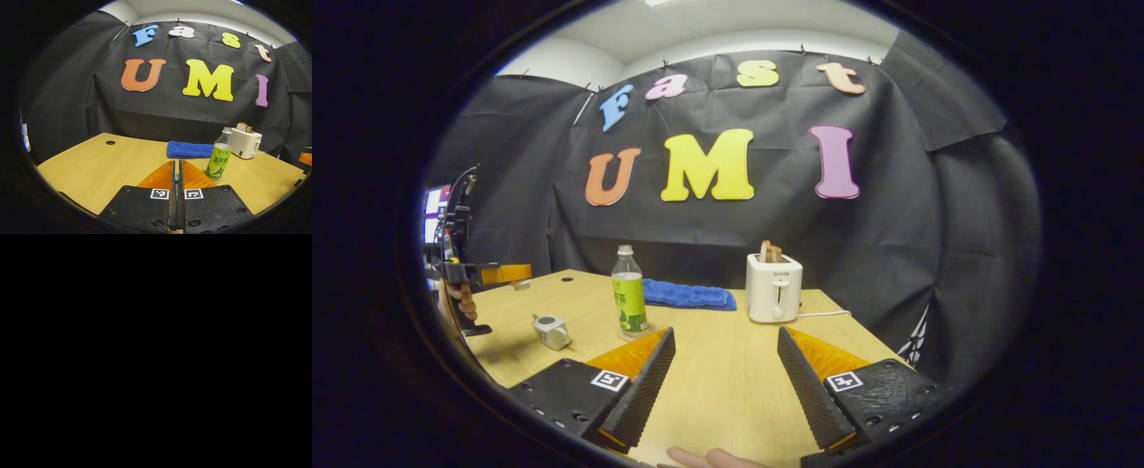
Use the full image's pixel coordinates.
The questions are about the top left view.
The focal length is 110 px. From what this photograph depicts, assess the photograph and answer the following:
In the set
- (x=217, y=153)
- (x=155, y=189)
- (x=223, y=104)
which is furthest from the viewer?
(x=223, y=104)

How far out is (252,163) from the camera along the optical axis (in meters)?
0.289

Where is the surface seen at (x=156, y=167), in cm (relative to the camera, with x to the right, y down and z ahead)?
(-0.7, 21.1, 34.4)

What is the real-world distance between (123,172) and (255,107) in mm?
887

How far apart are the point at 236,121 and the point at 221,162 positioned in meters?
0.476

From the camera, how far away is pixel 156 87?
63.2 cm

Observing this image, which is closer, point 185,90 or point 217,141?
point 217,141

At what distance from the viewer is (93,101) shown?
0.686 meters

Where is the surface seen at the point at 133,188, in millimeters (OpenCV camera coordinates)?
(-23, 68, 68)

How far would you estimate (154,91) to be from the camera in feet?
2.070

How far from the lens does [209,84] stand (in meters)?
0.562

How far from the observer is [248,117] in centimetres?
50.4

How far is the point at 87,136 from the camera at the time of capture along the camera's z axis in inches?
26.28

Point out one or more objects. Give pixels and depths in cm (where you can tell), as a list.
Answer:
- green-labelled water bottle [220, 158]
- blue towel [188, 150]: 45.3 cm

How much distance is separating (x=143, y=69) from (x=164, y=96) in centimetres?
28.8

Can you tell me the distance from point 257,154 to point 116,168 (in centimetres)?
76.0

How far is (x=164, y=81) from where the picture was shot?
62.6 centimetres

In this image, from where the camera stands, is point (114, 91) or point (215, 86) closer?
point (215, 86)
